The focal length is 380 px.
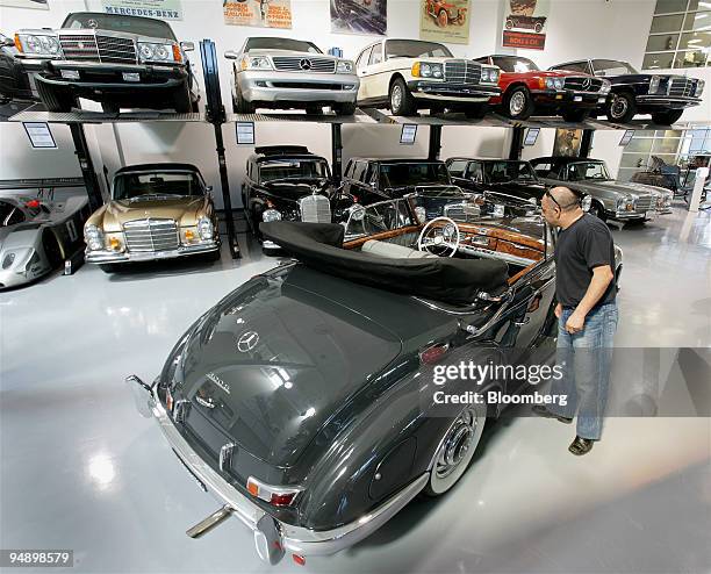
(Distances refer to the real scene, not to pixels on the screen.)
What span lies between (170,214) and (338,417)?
16.2 feet

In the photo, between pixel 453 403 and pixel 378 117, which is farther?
pixel 378 117

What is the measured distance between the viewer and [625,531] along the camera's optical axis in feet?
6.66

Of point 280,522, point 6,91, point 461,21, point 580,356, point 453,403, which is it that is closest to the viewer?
point 280,522

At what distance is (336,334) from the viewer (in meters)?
2.03

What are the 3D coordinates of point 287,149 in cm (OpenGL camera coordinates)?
(-155, 314, -870)

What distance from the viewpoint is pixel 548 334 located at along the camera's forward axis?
3240 millimetres

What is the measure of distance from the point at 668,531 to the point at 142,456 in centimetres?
314

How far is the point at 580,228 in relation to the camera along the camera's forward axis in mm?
2209

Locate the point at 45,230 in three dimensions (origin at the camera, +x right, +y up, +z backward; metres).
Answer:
(-4.58, 0.83, -5.64)

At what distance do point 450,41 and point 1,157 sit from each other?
11556 mm

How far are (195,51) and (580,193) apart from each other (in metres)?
9.47

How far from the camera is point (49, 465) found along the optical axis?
2.48 meters

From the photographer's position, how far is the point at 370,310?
7.19ft

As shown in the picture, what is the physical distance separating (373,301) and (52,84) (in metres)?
5.98

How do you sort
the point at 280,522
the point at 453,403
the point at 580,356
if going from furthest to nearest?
the point at 580,356 > the point at 453,403 > the point at 280,522

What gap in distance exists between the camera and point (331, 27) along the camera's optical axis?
9789mm

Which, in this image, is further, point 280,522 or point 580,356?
point 580,356

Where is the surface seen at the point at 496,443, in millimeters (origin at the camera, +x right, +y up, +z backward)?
(976, -1080, -2639)

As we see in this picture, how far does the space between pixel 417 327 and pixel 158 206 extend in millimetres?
5102

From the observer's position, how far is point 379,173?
719 cm

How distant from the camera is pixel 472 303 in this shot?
228cm

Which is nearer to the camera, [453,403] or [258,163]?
[453,403]
